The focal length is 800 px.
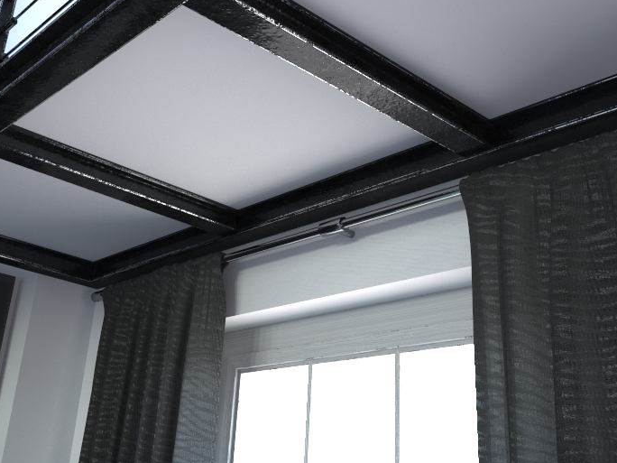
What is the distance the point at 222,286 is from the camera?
238 centimetres

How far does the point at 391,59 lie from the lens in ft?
5.21

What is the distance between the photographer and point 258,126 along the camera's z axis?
1893 millimetres

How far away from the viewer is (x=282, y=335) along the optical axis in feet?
7.97

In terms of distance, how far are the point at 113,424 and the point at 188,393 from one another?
0.38 metres

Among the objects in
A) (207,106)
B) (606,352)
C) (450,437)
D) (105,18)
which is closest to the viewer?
(105,18)

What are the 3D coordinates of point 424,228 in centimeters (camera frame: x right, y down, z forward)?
(28, -1, 197)

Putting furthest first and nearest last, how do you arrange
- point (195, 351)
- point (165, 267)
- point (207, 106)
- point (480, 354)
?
point (165, 267), point (195, 351), point (207, 106), point (480, 354)

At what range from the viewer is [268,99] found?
177 centimetres

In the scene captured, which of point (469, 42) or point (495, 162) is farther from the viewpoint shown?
point (495, 162)

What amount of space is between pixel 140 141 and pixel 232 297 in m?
0.65

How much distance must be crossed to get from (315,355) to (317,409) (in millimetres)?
146

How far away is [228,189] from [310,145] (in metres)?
0.39

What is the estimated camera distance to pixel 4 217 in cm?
260

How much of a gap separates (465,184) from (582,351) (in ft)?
1.52

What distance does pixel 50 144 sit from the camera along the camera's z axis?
202 centimetres

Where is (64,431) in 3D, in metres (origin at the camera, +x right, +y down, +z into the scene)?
(-0.88, 0.72, 2.89)

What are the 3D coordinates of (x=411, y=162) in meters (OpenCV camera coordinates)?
(0.25, -0.17, 1.98)

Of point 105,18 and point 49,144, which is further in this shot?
point 49,144

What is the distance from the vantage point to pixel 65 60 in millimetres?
1502

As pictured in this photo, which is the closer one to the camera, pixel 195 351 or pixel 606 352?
pixel 606 352

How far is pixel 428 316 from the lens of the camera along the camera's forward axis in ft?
6.73

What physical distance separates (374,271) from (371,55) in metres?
0.66
